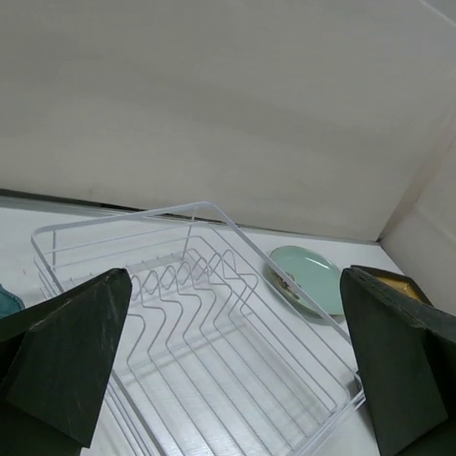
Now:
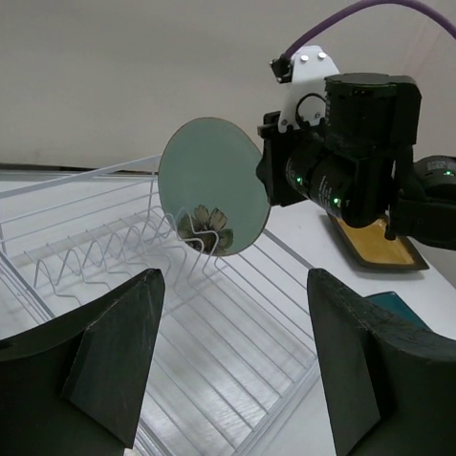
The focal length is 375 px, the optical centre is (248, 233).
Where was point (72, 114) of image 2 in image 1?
[128, 159]
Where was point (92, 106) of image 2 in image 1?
[146, 154]
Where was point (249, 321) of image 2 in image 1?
[268, 370]
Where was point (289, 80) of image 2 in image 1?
moved
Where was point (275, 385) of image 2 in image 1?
[288, 438]
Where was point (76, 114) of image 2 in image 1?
[131, 159]
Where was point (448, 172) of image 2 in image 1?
moved
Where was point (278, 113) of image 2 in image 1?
moved
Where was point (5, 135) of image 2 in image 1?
[68, 173]
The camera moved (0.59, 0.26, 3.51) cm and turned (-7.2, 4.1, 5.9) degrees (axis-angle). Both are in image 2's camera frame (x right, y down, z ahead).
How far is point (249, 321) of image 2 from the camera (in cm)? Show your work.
In image 1: (268, 370)
Lens distortion: small
Without the rotation = (268, 370) rotated by (7.2, -4.1, -5.9) degrees = (252, 317)
Parallax in y = 317 − 321 = -4 px, too small to triangulate
Depth by eye ≈ 55.9 cm
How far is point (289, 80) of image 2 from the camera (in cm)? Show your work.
In image 1: it moved, so can't triangulate
Depth by eye ≈ 34.4 cm
